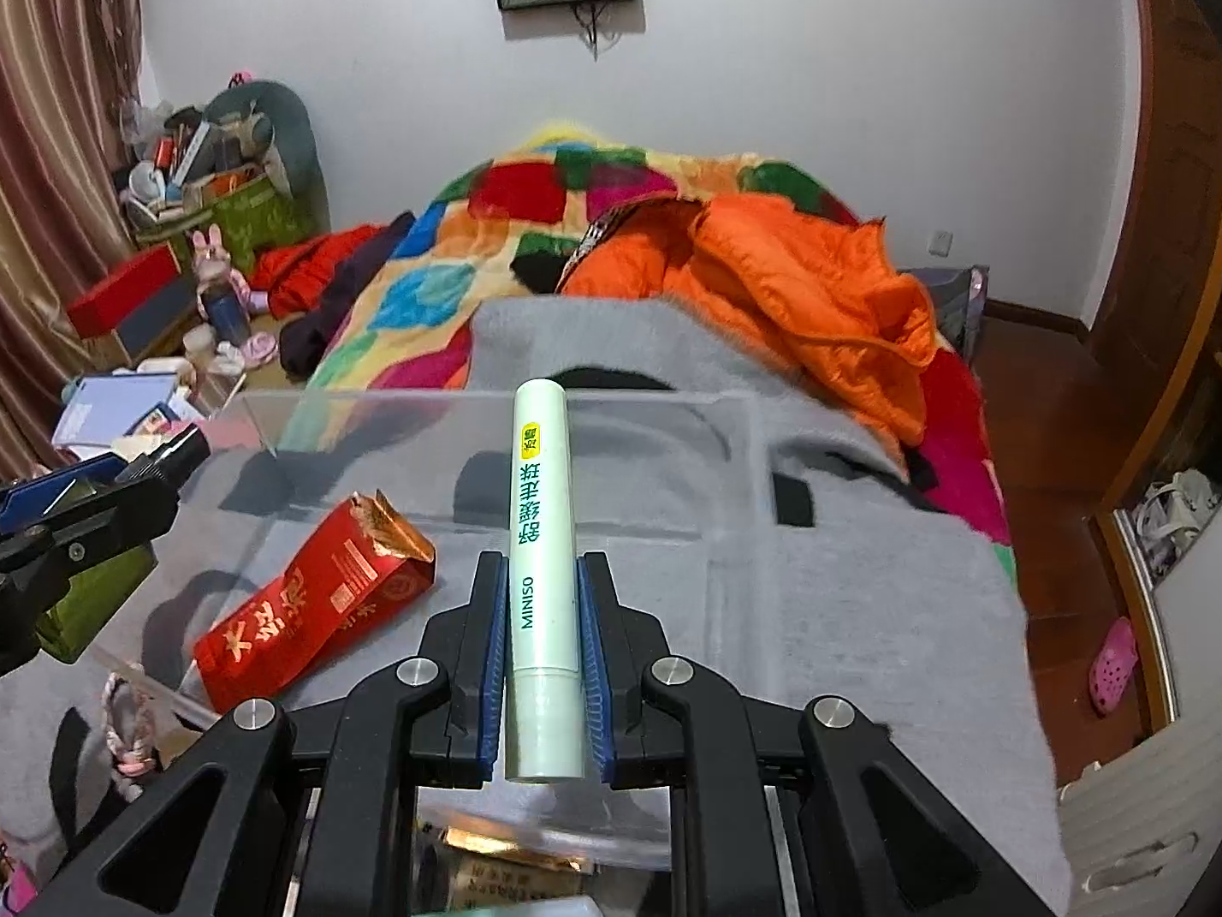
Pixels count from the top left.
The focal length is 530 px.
- orange jacket position in the image: (809, 282)
- red packet (x, y): (315, 599)
- pale green tube (x, y): (541, 556)
- pixel of the grey blanket: (845, 599)
